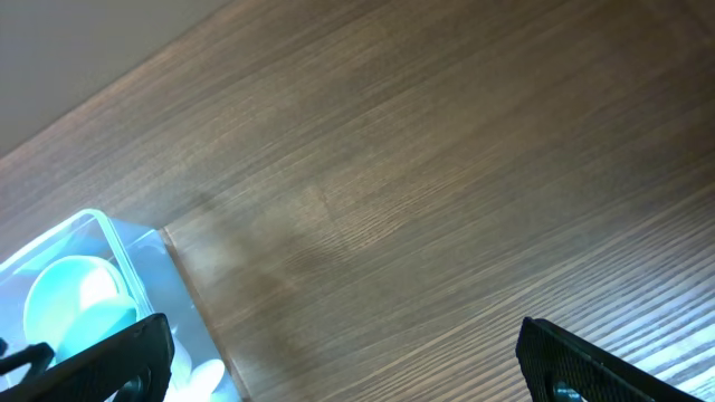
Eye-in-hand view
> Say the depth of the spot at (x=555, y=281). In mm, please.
The depth is 372 mm.
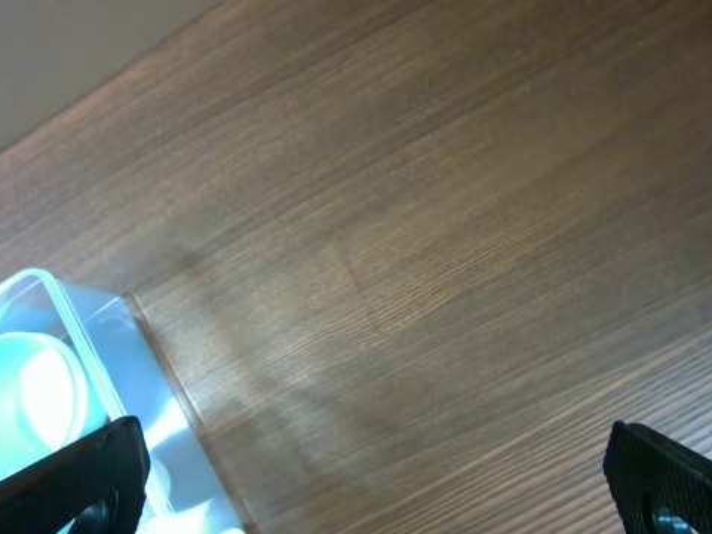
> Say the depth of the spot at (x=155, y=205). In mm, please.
The depth is 485 mm.
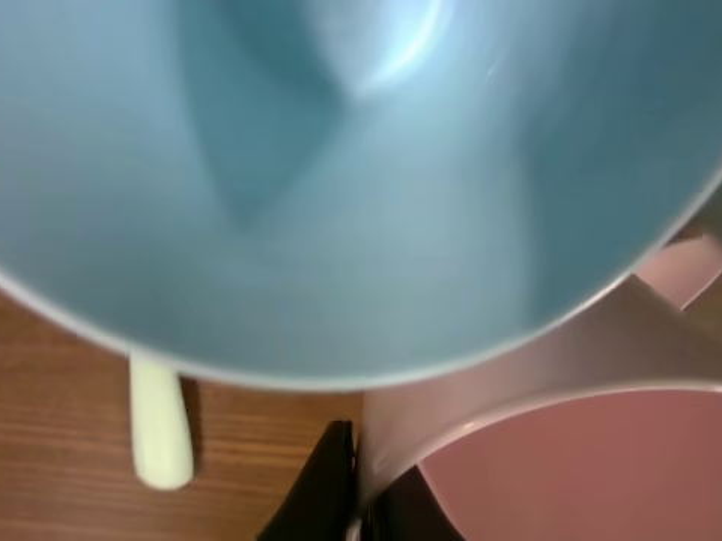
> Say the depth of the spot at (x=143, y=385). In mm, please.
The depth is 162 mm.
